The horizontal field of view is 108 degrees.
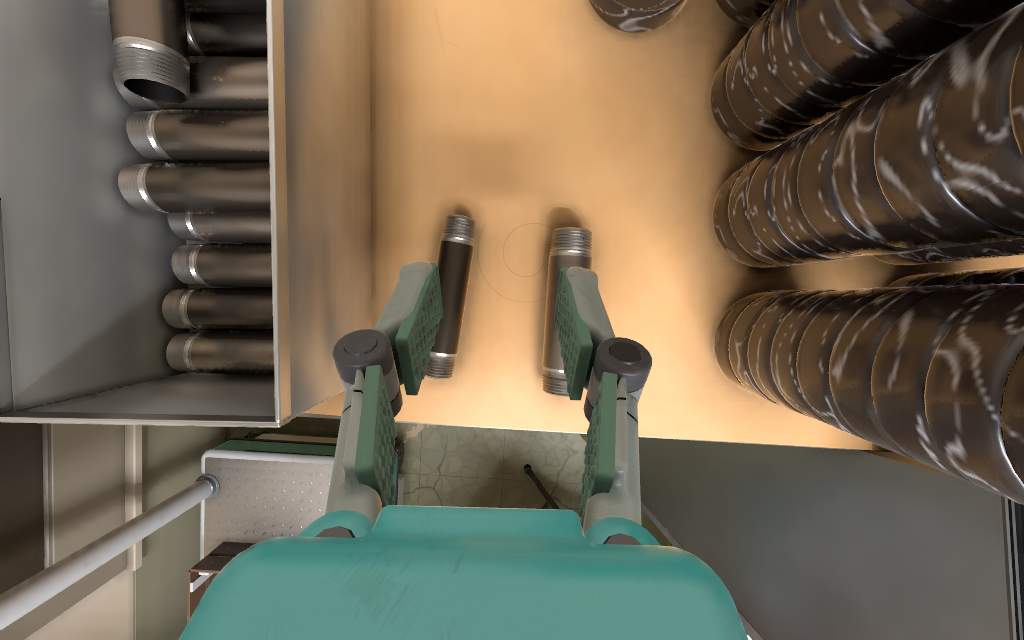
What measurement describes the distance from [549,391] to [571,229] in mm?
99

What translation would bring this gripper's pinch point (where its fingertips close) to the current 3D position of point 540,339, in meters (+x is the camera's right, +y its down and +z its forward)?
(0.024, 0.016, 0.115)

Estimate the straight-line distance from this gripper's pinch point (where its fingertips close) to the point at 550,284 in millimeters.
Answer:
100

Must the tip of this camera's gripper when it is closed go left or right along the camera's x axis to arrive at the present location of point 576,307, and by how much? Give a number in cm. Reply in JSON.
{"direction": "right", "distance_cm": 2.6}

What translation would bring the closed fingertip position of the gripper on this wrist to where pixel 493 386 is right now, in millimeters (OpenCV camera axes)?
(-7, 47, 117)

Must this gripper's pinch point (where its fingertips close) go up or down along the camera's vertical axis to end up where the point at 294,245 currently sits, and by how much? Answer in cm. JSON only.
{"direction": "up", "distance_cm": 2.9}

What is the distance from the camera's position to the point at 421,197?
24.6 centimetres

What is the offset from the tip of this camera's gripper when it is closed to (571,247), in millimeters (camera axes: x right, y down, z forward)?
(40, -40, 85)

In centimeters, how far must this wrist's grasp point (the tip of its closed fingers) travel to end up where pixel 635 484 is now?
7.4

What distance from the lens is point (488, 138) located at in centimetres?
24.4

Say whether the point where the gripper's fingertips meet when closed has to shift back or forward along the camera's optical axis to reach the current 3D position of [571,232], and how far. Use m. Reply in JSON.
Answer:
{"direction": "forward", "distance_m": 0.086}

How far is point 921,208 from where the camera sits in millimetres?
126

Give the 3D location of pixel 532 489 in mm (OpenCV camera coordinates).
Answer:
(76, 625, 1388)

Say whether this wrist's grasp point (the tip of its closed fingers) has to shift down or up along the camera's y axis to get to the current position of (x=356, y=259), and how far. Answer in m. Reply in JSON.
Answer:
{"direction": "up", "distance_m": 0.033}

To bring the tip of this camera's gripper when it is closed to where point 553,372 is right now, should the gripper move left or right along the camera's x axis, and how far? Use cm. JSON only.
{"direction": "right", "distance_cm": 3.0}

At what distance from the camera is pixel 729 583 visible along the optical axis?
1.302ft

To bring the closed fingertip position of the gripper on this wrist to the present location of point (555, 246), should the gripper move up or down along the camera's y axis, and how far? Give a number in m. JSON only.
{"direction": "up", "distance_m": 0.042}

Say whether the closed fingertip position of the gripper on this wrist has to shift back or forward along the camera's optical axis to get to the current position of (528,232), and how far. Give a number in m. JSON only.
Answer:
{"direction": "forward", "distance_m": 0.111}

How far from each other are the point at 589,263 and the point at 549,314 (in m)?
0.039
